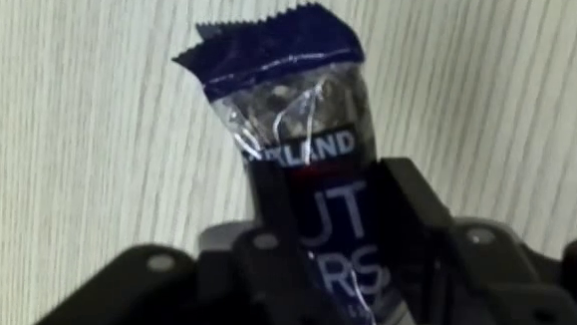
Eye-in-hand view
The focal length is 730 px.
<question>Can you tell me whether the nut bar @ <293, 103> or the point at <178, 49> is closer to the camera?</question>
<answer>Checking the nut bar @ <293, 103> against the point at <178, 49>, the one with less depth is the nut bar @ <293, 103>.</answer>
<question>Is the point at <80, 302> farther from the camera than the point at <161, 140>?</question>
<answer>No</answer>
<question>The point at <456, 161> — depth? [cm]</question>
<answer>The point at <456, 161> is at a depth of 25.4 centimeters.</answer>
<question>depth of the point at <516, 112>
[cm]</question>
<answer>Measured from the camera, the point at <516, 112> is 24.6 centimeters away.</answer>
